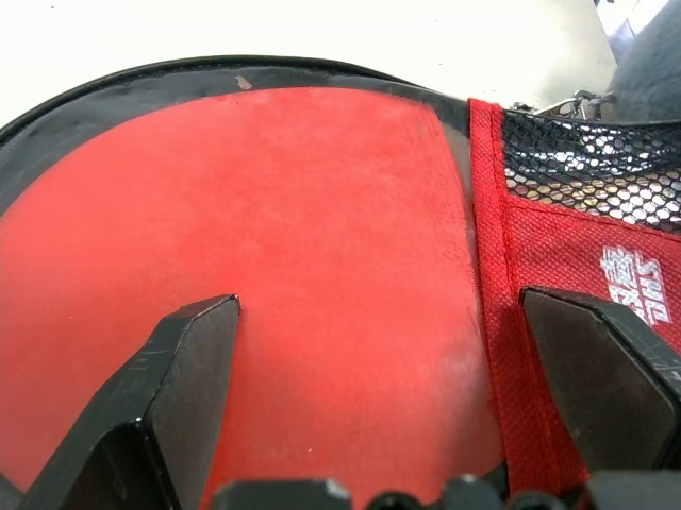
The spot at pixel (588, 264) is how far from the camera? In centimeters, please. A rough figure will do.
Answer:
Approx. 12 centimeters.
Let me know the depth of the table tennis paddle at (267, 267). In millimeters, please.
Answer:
Approx. 113 millimeters.
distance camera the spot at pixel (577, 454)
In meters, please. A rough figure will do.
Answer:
Approx. 0.09 meters.
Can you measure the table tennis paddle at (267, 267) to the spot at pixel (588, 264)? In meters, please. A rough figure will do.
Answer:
Approx. 0.09 meters.
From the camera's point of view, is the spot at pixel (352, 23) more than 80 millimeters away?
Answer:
Yes.
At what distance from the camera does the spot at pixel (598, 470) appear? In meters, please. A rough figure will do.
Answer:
Approx. 0.08 meters.
